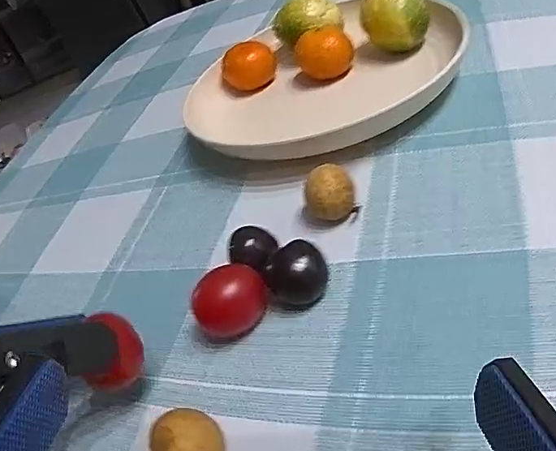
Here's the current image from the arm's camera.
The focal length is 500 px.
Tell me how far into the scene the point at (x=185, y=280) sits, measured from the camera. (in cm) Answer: around 24.0 centimeters
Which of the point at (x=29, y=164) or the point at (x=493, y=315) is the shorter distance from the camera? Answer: the point at (x=493, y=315)
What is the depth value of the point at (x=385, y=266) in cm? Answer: around 19.5 centimeters
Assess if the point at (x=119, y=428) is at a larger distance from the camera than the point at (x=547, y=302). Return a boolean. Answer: true
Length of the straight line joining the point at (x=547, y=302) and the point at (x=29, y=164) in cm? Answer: around 48.0 centimeters
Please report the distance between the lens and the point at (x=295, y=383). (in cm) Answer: around 17.3 centimeters
